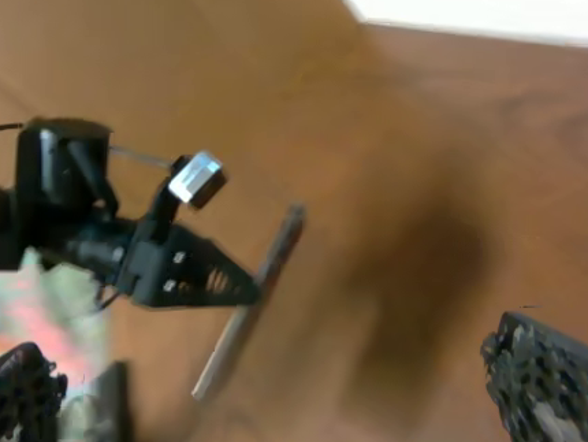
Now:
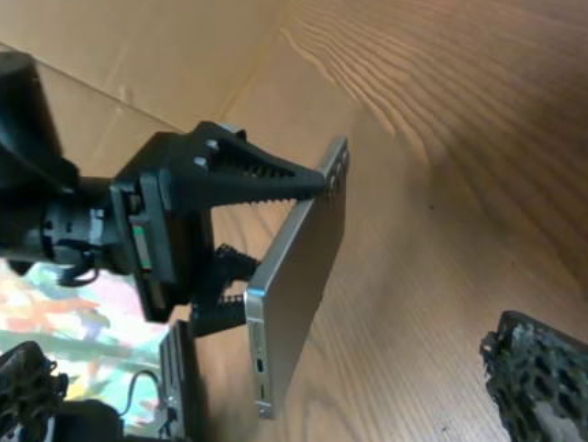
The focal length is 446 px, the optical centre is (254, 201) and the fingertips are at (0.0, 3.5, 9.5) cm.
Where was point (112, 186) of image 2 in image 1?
[139, 224]
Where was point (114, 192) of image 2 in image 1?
[138, 228]
